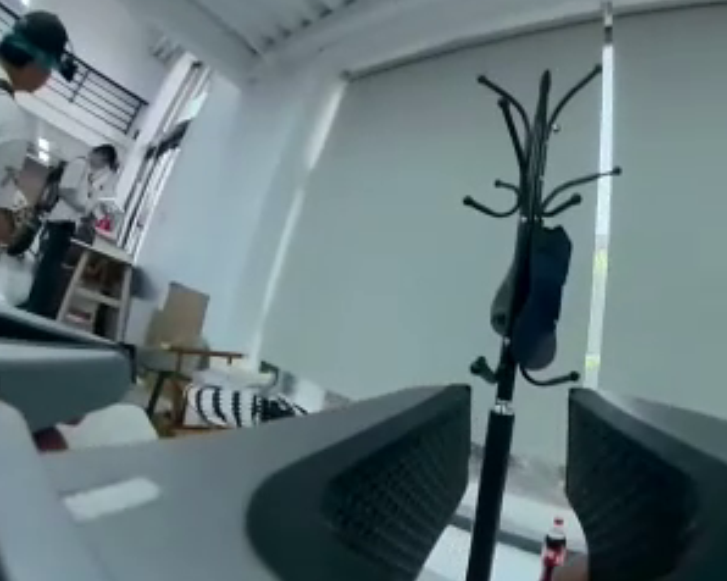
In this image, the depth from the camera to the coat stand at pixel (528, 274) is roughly 0.630 m.
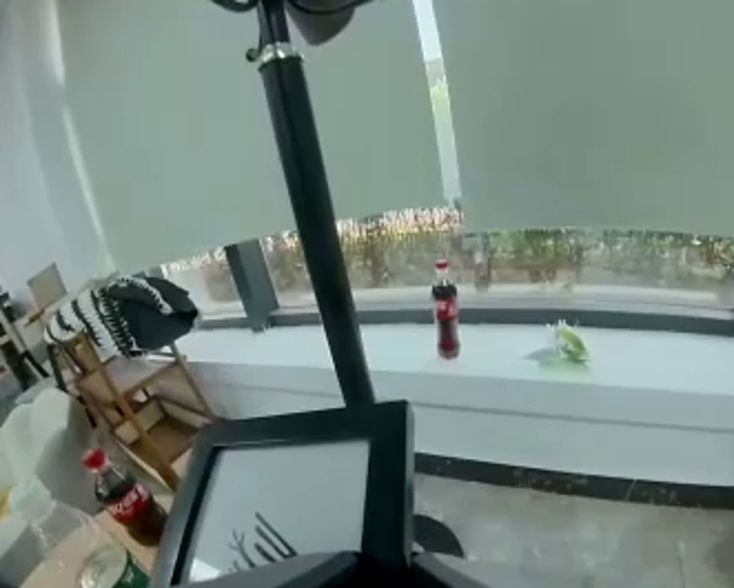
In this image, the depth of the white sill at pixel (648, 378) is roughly 0.568 m.
